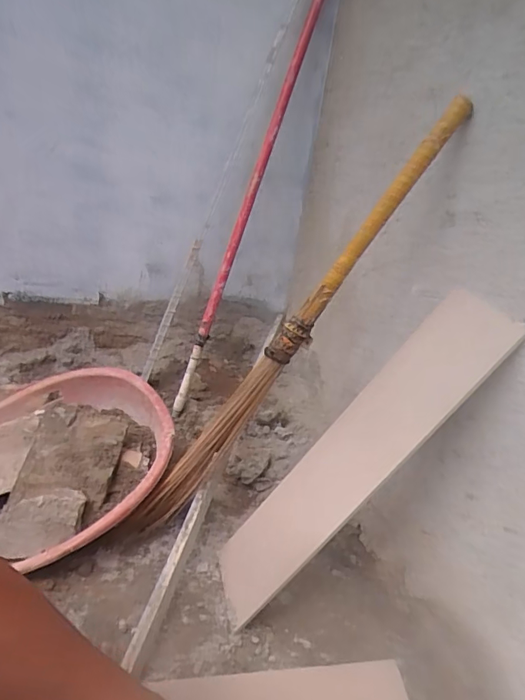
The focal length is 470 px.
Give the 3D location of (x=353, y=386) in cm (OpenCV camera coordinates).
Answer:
(19.4, 7.7, 100.5)

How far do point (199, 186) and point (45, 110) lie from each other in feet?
1.108

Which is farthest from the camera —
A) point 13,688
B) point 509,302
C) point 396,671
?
point 396,671

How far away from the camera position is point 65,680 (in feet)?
1.007

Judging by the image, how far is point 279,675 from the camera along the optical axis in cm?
63.4

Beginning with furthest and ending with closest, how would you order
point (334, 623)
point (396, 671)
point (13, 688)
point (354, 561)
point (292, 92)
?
point (292, 92) → point (354, 561) → point (334, 623) → point (396, 671) → point (13, 688)

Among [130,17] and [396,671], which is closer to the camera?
[396,671]

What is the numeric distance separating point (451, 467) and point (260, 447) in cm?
48.2

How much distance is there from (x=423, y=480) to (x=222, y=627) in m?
0.380

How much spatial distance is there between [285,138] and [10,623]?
105.3 cm

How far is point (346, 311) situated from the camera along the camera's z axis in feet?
3.258

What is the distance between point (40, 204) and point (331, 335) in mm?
727

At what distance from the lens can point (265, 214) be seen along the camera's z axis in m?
1.213

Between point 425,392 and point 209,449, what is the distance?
0.378m

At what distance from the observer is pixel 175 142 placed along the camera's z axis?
1.028 meters

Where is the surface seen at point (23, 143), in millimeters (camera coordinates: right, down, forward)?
(-500, -433, 987)

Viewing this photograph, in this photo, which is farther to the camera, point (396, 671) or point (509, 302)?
point (396, 671)

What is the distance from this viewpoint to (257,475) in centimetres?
100.9

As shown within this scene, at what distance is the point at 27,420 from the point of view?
2.866ft

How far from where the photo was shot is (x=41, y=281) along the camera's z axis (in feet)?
3.810

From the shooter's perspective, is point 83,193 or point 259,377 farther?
point 83,193

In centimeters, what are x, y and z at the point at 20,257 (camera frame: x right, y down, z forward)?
(-57.5, -22.0, 112.0)

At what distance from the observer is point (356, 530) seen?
0.864m
